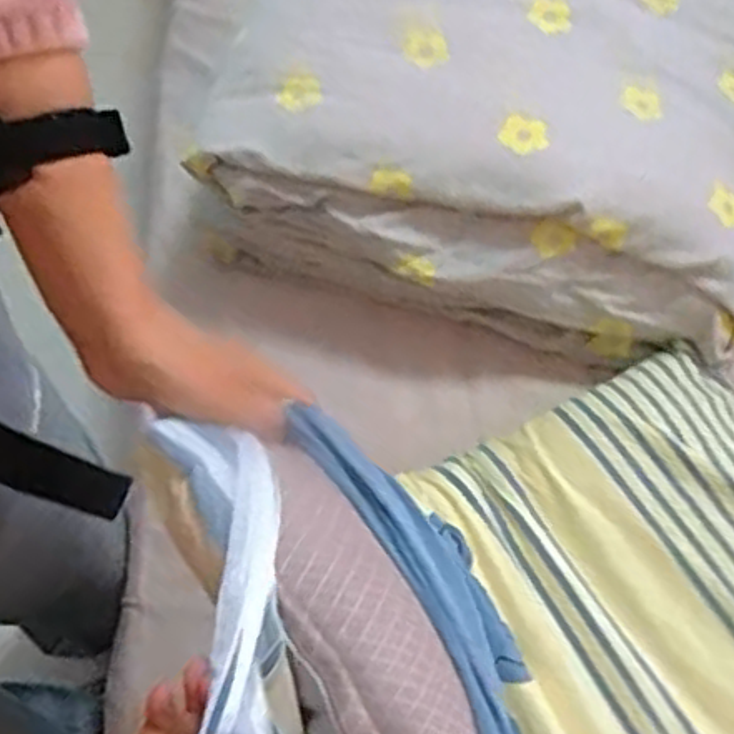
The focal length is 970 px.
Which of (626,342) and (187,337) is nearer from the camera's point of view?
(187,337)

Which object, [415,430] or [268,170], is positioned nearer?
[268,170]

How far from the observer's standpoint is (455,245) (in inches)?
32.71

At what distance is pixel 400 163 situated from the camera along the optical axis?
0.812 meters

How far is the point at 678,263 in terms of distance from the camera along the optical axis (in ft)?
2.687

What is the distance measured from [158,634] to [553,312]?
44.0 centimetres

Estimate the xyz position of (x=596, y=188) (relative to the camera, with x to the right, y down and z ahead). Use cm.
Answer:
(19.4, -14.9, 80.6)

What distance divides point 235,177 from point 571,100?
0.297 m

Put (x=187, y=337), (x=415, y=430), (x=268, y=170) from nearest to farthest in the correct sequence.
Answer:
(x=187, y=337) < (x=268, y=170) < (x=415, y=430)

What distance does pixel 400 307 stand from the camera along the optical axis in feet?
3.131

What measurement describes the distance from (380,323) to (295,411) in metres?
0.415

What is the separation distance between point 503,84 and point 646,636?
1.567 ft

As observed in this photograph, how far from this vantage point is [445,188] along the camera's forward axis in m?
0.807

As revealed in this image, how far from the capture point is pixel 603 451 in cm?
80.8

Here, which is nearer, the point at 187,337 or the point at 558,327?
the point at 187,337

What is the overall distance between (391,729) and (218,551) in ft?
0.391

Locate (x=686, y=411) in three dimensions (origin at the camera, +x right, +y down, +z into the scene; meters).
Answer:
(0.279, 0.039, 0.822)

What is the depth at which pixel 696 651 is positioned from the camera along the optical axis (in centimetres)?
70.8

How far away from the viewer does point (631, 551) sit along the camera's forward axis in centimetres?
75.8

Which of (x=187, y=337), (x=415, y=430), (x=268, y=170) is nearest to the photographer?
(x=187, y=337)

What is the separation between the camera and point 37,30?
442 mm

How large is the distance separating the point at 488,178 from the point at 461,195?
0.026m

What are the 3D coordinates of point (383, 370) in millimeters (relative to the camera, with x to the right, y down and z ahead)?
(18, 4, 935)
